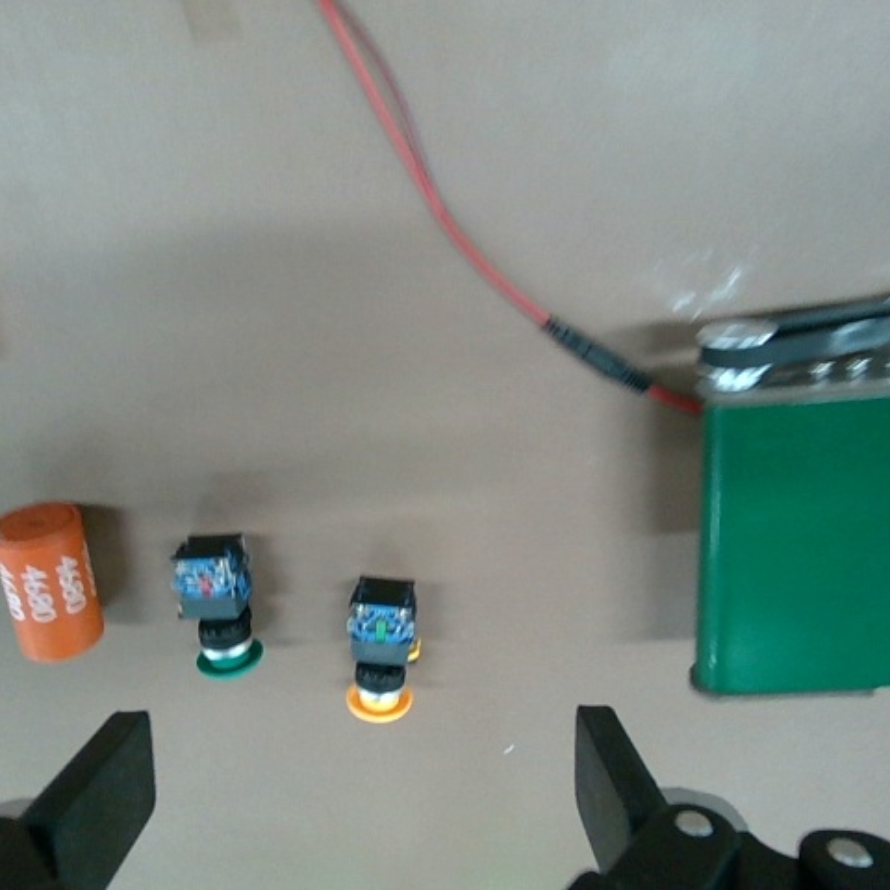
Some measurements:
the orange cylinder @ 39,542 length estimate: 88 millimetres
